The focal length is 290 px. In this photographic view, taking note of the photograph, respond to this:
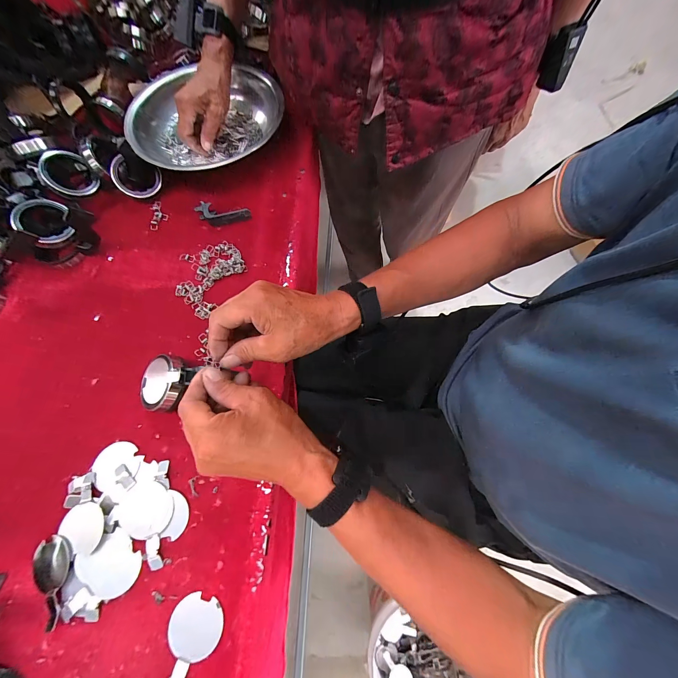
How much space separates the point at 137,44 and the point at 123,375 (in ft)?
2.055

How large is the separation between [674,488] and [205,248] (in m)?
0.542

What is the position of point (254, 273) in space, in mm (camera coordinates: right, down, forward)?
(-128, -98, 440)

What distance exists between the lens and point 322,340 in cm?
29.5

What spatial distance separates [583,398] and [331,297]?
0.772 ft

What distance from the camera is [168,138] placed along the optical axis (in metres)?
0.499

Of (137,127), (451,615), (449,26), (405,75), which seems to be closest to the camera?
(451,615)

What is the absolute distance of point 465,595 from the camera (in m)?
0.232

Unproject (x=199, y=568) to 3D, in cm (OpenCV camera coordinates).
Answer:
(-15.1, 25.0, 31.8)

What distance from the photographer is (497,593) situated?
0.771 feet

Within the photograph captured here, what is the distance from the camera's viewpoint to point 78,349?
408 millimetres

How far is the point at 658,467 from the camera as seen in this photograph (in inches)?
6.82

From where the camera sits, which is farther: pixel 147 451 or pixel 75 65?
pixel 75 65

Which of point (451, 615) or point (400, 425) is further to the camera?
point (400, 425)

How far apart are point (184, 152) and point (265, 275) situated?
0.279 m

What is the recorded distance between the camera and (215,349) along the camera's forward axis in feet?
0.949

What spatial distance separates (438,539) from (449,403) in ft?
0.672

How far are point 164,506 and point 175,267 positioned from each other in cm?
32.7

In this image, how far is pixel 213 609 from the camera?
11.88 inches

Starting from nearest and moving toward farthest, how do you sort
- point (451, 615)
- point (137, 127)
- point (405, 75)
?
1. point (451, 615)
2. point (405, 75)
3. point (137, 127)

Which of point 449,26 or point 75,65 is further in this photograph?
point 75,65

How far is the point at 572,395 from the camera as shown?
0.234 m

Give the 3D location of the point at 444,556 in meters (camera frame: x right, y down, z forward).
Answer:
(0.090, 0.187, 0.251)
